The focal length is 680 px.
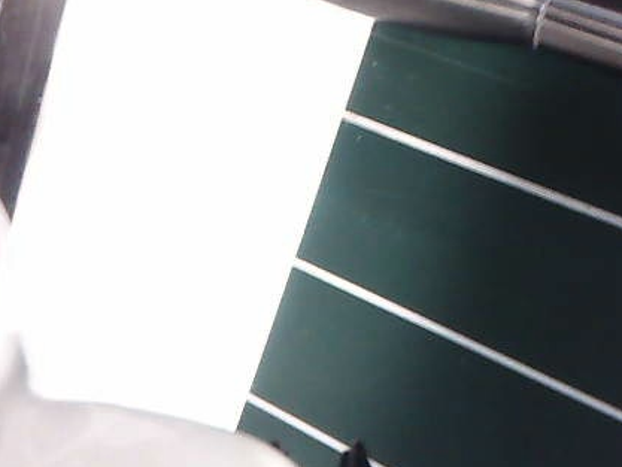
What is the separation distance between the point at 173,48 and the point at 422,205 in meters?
0.13

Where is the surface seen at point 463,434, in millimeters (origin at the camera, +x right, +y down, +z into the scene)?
(69, 91, 304)

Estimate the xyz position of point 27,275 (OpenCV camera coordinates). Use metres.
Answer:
(-0.105, 0.015, 0.269)

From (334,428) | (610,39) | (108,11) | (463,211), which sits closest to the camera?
(610,39)

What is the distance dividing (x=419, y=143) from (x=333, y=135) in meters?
0.04

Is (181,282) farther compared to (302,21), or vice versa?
(181,282)

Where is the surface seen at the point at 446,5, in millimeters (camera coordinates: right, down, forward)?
(43, -73, 212)

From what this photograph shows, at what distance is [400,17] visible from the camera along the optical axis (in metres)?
0.22

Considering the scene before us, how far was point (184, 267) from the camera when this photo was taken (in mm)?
349

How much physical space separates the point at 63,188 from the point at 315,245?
114 millimetres

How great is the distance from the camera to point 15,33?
0.21 meters

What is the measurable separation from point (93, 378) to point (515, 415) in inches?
7.72

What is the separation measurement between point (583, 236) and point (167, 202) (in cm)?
19.0

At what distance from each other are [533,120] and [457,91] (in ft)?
0.12

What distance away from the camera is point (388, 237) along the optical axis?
0.31m

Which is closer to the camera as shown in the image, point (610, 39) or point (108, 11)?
point (610, 39)

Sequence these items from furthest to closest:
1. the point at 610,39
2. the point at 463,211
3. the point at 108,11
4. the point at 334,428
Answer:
the point at 334,428 → the point at 463,211 → the point at 108,11 → the point at 610,39

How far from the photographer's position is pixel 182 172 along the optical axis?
0.33 meters

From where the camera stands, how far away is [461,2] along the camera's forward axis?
0.21 m

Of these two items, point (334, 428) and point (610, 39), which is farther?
point (334, 428)

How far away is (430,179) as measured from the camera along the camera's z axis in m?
0.30

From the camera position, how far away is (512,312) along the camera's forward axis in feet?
0.95

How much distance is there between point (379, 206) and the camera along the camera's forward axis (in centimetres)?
31.3
